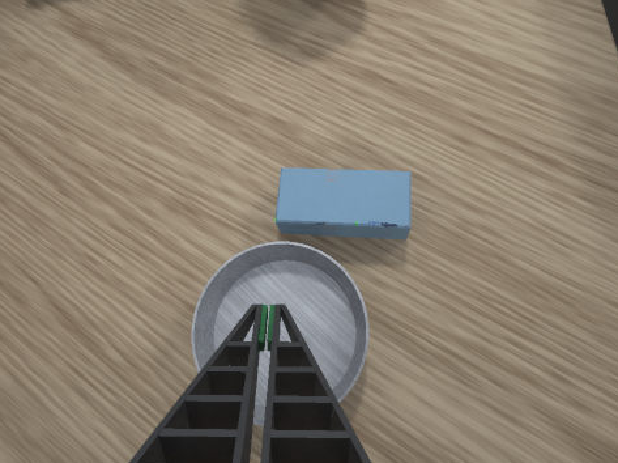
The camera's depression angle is 72°.
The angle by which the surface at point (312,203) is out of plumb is 90°.
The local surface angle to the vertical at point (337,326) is 90°.
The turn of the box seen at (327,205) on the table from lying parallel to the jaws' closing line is 5°.
